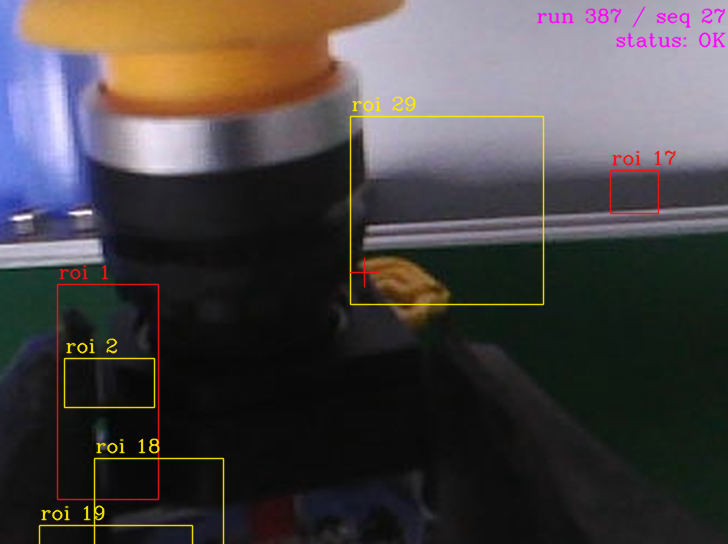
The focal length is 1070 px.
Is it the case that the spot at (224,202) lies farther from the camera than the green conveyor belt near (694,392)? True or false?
False

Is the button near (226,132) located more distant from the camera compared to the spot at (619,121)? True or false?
False

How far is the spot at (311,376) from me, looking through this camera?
Approx. 4.5 in

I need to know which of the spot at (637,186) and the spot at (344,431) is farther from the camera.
The spot at (637,186)

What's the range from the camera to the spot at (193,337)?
Approx. 4.4 in

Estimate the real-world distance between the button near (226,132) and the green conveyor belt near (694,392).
Approx. 5.4 in

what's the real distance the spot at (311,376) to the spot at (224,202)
Approx. 0.8 in

